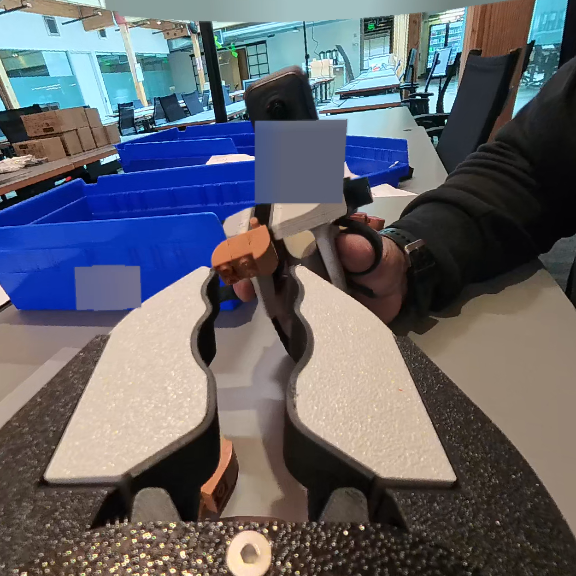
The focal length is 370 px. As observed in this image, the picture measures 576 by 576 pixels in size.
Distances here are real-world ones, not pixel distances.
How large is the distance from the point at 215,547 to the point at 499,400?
0.243m

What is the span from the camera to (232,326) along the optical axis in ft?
1.104

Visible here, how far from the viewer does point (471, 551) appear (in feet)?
0.178

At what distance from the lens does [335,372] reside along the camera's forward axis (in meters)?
0.084

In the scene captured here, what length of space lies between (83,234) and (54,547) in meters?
0.329

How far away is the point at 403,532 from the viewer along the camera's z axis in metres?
0.053

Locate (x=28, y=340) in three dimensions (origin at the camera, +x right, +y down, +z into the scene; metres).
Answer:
(-0.262, 0.054, 0.346)

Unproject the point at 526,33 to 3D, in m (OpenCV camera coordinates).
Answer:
(0.801, -0.861, 1.395)

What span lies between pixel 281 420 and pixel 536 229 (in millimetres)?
303

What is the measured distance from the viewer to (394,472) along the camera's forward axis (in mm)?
64

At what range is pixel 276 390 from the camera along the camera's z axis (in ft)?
0.860

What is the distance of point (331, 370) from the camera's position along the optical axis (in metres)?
0.084

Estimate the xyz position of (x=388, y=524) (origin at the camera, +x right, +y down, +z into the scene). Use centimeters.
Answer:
(1.6, 4.0, 6.2)

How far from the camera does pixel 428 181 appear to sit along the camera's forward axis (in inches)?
36.55

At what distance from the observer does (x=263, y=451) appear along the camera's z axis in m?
0.218
